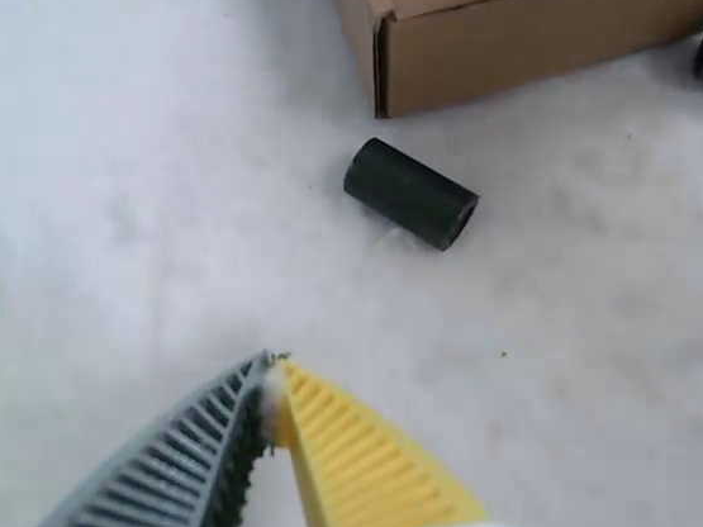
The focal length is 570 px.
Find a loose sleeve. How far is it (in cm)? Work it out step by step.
Location: (409, 193)
Edges: (352, 162), (464, 226)
Size in the image = √((464 - 352)² + (226 - 162)²) = 129 px
Real size ≈ 3.8 cm
Depth = focal length · real size / size in the image = 570 · 3.8 / 129 = 16.8 cm
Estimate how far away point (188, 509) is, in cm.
8.6
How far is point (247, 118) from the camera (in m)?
0.200
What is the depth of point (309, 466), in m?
0.098
